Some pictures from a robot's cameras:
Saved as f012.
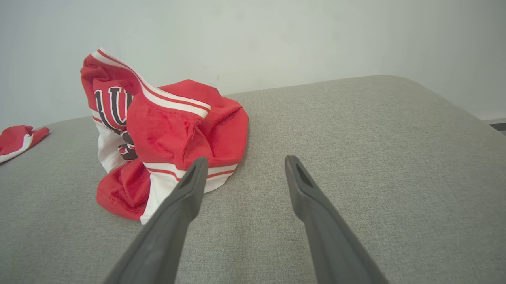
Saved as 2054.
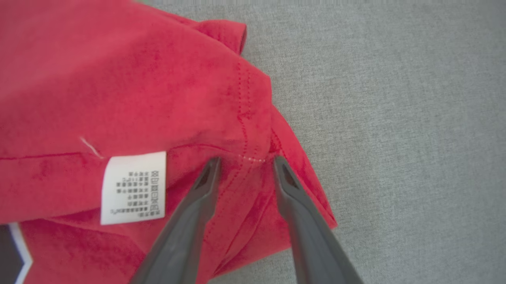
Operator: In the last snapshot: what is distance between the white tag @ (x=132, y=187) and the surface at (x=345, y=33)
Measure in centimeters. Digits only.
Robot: 16.8
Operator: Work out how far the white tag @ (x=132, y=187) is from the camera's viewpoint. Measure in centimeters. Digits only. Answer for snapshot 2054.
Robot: 9.4
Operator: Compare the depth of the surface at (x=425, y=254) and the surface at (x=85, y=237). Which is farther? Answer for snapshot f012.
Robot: surface at (x=85, y=237)
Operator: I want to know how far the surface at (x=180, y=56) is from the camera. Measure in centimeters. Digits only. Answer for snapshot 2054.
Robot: 9.9
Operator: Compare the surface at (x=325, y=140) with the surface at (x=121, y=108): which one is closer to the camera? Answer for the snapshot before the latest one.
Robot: surface at (x=121, y=108)
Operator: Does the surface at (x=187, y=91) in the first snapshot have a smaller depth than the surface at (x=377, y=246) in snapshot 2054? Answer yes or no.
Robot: no
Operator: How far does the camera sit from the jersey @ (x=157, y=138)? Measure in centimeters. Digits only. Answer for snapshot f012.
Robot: 20.2
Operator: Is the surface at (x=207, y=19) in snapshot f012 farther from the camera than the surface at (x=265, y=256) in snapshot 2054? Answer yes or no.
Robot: yes
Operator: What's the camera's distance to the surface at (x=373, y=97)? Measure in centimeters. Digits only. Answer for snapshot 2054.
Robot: 13.1
